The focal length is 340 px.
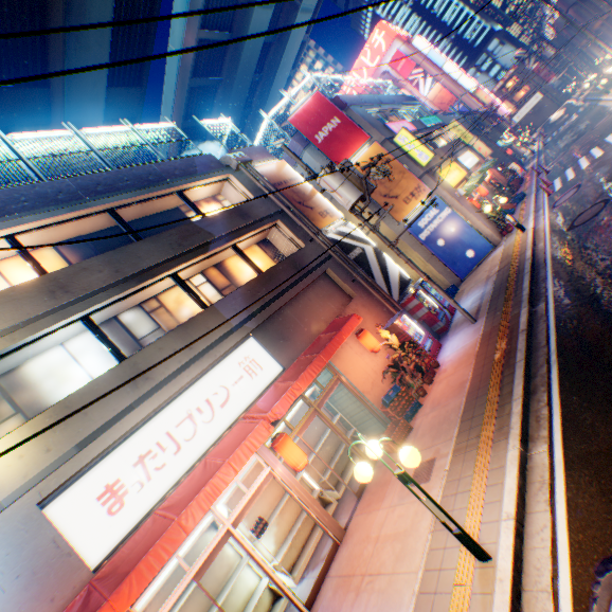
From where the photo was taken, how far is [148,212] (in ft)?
40.3

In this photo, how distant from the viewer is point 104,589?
5.42 m

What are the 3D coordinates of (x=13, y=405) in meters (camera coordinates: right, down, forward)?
(-6.47, 2.17, 7.46)

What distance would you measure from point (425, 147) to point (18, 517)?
22021mm

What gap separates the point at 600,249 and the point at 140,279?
13.2 metres

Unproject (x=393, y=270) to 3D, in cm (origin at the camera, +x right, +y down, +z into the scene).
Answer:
(419, -174, 1634)

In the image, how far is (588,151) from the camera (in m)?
19.9

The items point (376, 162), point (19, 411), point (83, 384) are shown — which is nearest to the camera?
point (19, 411)

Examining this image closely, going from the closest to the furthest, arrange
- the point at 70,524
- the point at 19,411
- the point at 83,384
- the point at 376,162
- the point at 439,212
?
the point at 70,524, the point at 19,411, the point at 83,384, the point at 376,162, the point at 439,212

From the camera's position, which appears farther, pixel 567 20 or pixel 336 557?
pixel 567 20

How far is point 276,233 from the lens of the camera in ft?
48.6

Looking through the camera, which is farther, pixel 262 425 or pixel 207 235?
pixel 207 235

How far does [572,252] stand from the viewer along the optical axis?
11092 millimetres

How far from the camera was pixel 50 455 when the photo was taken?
6498mm

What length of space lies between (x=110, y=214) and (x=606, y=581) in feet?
43.9

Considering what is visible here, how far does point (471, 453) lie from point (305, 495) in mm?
4088

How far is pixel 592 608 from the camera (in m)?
3.85

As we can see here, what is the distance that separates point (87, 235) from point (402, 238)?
1515 cm

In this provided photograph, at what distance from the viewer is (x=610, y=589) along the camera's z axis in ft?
12.6

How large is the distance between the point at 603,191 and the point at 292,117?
15.4 metres

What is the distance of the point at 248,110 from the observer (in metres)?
33.7

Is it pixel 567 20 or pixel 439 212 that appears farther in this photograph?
pixel 567 20

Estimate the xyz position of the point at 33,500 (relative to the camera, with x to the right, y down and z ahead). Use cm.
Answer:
(-483, 343, 606)
